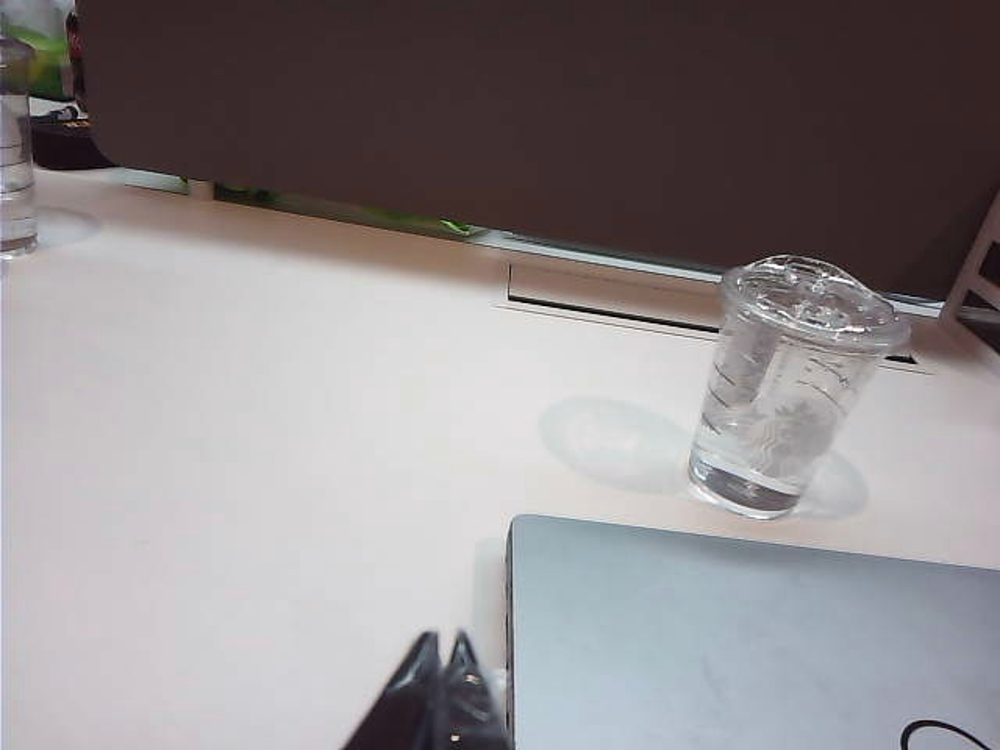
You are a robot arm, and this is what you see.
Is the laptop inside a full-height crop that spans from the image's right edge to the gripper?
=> yes
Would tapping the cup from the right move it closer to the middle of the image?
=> yes
